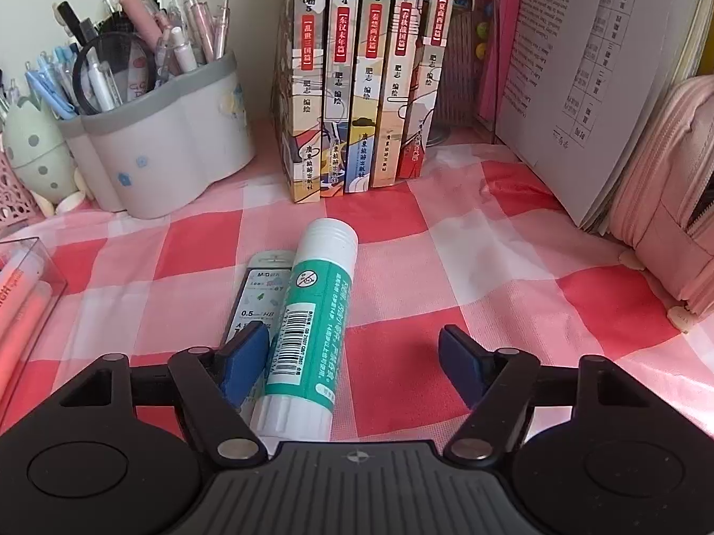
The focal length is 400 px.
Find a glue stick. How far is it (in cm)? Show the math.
Location: (314, 322)
Edge pixels: (278, 327), (343, 337)
Size in the image = √((343 - 278)² + (337 - 327)²) = 66 px
Real size ≈ 2.6 cm
Distance = focal length × real size / size in the image = 400 × 2.6 / 66 = 15.8 cm
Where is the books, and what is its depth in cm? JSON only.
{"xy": [363, 41], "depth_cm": 19.6}
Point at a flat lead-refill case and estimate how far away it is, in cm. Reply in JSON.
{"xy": [257, 301], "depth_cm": 19.0}
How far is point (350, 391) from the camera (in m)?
0.155
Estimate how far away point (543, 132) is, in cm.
23.7
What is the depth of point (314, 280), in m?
0.167
